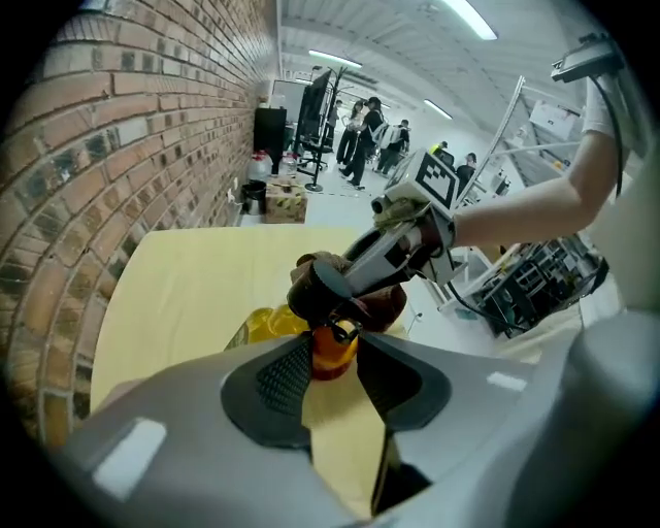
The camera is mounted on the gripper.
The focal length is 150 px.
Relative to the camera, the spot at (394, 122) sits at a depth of 2836 millimeters.
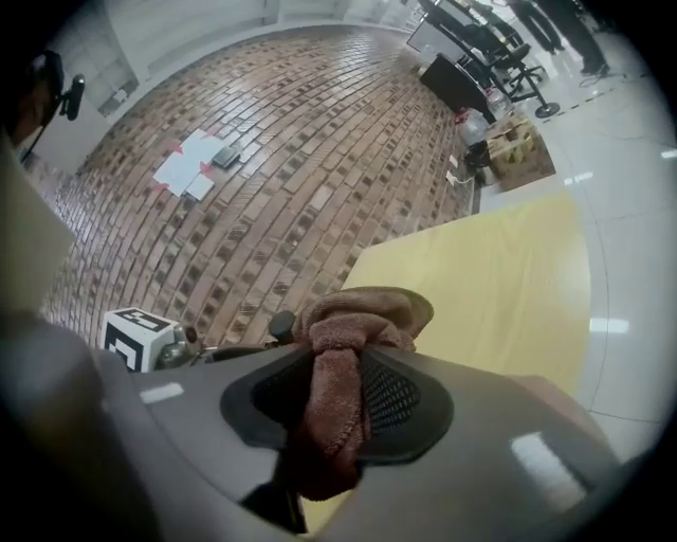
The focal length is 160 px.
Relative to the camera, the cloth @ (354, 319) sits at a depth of 103 millimeters.
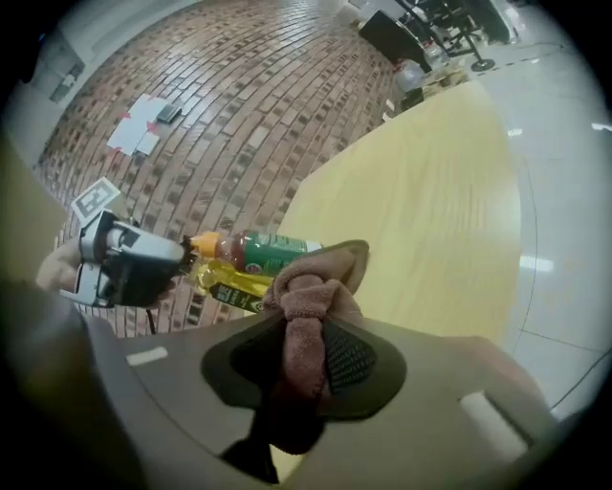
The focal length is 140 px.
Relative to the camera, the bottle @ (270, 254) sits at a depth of 153 millimeters.
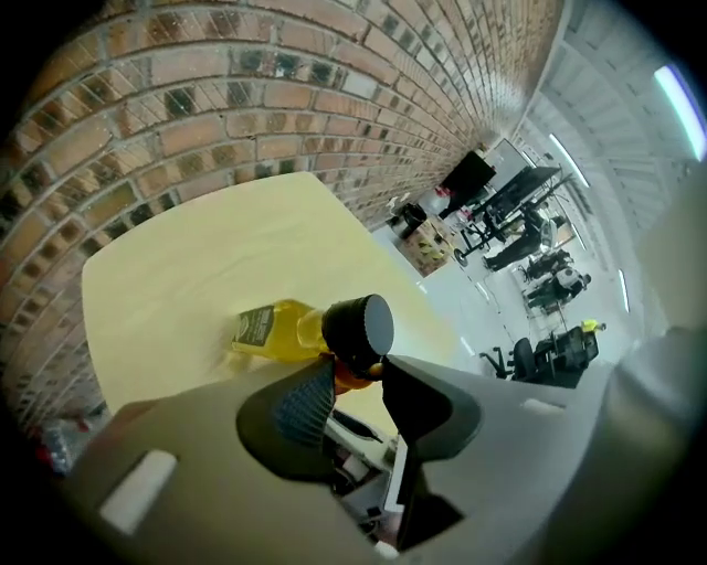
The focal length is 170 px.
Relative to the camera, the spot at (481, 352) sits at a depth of 1468 millimeters.
